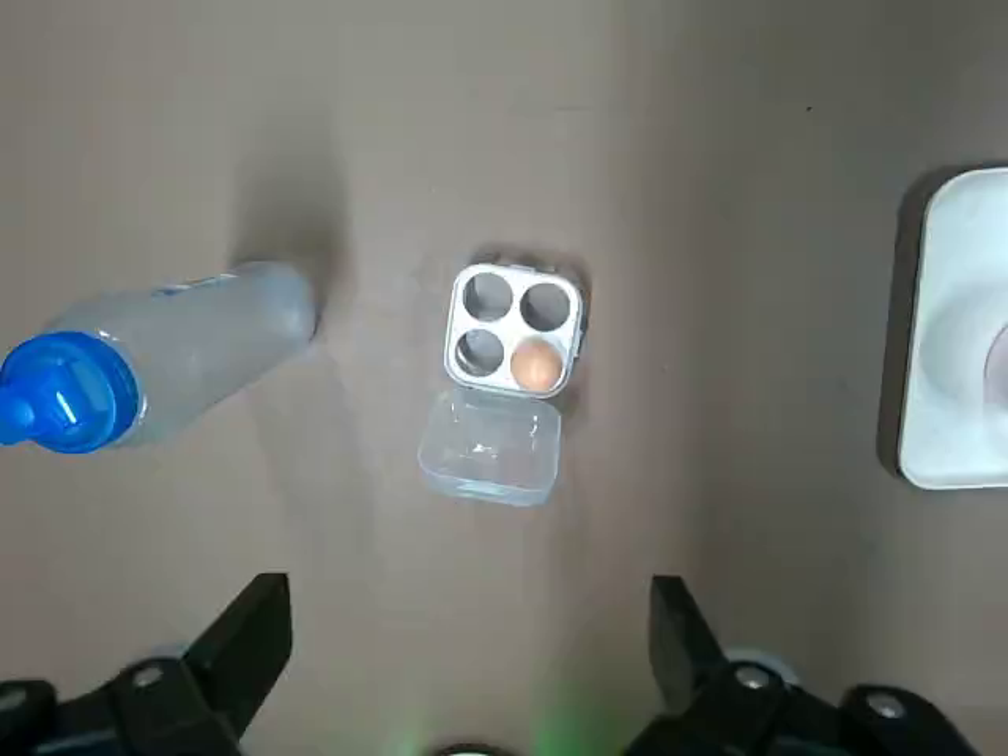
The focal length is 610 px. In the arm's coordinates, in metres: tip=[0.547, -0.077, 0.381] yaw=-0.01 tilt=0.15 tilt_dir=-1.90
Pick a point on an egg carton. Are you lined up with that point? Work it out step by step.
Egg carton: pixel (506, 306)
Where the gripper would land: (524, 332)
Error right in the picture ~ -0.015 m
Error up in the picture ~ 0.020 m
Picture right, in the arm's axes = (cos(yaw), sin(yaw)) = (cos(-0.01), sin(-0.01)) = (1.000, -0.010)
Picture up, in the arm's axes = (-sin(yaw), cos(yaw)) = (0.010, 1.000)
Move = error right * picture right + error up * picture up = -0.015 * (1.000, -0.010) + 0.020 * (0.010, 1.000) = (-0.015, 0.020) m
New position = tip + move = (0.547, -0.077) + (-0.015, 0.020) = (0.532, -0.057) m
Length of the move = sqrt((-0.015)**2 + 0.020**2) = 0.025 m
Lined up (within 0.02 m)? 0.025 >= 0.02, so no
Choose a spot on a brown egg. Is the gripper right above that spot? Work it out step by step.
Brown egg: pixel (537, 366)
Where the gripper would land: (524, 332)
Error right in the picture ~ 0.011 m
Error up in the picture ~ -0.022 m
Picture right, in the arm's axes = (cos(yaw), sin(yaw)) = (cos(-0.01), sin(-0.01)) = (1.000, -0.010)
Picture up, in the arm's axes = (-sin(yaw), cos(yaw)) = (0.010, 1.000)
Move = error right * picture right + error up * picture up = 0.011 * (1.000, -0.010) + (-0.022) * (0.010, 1.000) = (0.011, -0.022) m
New position = tip + move = (0.547, -0.077) + (0.011, -0.022) = (0.558, -0.099) m
Length of the move = sqrt(0.011**2 + (-0.022)**2) = 0.025 m
Lined up (within 0.02 m)? 0.025 >= 0.02, so no
